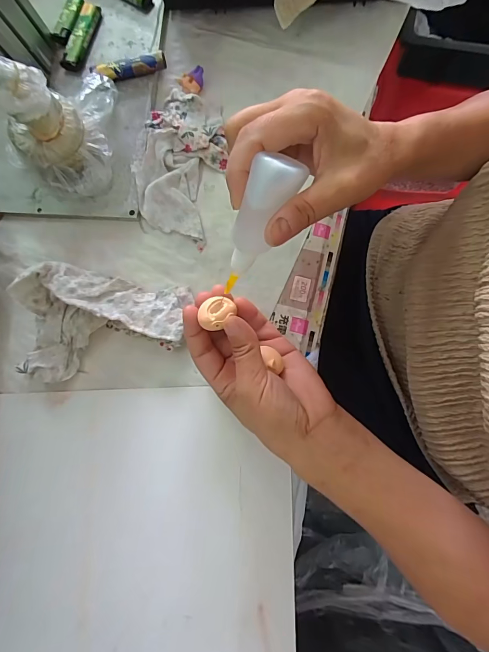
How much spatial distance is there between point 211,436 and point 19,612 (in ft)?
0.684

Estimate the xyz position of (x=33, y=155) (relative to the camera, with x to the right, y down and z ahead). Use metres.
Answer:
(-0.194, -0.158, 0.310)

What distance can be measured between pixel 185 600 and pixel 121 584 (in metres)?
0.055

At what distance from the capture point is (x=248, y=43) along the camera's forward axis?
353mm

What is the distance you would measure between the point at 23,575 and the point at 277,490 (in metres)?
0.227

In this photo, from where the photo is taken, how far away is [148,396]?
33.5 centimetres

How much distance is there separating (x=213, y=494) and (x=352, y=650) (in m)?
0.437

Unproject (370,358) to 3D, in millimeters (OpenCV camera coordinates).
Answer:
(162, 38, 458)

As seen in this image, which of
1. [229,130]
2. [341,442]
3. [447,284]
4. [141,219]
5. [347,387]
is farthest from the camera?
[347,387]

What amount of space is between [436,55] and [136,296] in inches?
22.49

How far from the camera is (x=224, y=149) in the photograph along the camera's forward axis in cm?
33.5

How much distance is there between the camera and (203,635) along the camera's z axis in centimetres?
31.1

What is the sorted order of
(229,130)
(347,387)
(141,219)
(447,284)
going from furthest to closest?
(347,387) → (141,219) → (447,284) → (229,130)

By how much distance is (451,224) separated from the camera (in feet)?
1.006

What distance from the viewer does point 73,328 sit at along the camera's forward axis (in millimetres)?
336

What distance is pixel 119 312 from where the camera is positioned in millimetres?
325

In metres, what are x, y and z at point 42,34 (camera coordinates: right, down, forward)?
(-0.215, -0.310, 0.342)

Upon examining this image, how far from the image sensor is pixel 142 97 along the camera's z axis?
350mm

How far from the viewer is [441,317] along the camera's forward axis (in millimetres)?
314

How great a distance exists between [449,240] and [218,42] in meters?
0.322

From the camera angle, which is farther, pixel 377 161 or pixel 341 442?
pixel 341 442

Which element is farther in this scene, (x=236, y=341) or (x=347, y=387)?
(x=347, y=387)

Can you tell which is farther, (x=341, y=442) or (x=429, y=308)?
(x=429, y=308)
